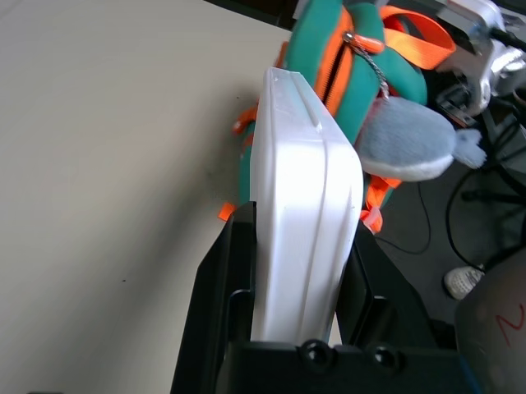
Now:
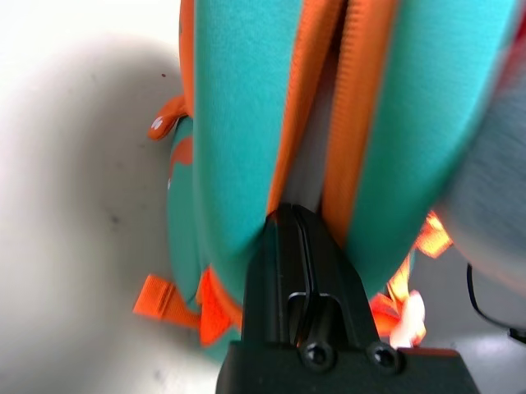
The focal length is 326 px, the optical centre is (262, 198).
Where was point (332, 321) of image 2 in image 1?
on the gripper
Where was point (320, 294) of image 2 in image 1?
on the gripper
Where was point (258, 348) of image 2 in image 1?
on the gripper
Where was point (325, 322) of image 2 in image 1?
on the gripper
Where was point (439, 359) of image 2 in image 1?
on the gripper
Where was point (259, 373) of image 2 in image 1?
on the gripper
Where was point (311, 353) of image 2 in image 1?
on the gripper
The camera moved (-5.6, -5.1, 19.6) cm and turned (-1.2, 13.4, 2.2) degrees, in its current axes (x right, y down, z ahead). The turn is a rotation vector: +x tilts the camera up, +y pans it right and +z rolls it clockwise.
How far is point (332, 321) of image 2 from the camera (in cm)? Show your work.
Same point in image 1: it moves with the camera, so can't triangulate
Estimated depth ≈ 8.2 cm
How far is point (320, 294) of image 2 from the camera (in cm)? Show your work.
Same point in image 1: it moves with the camera, so can't triangulate
Estimated depth ≈ 8.1 cm
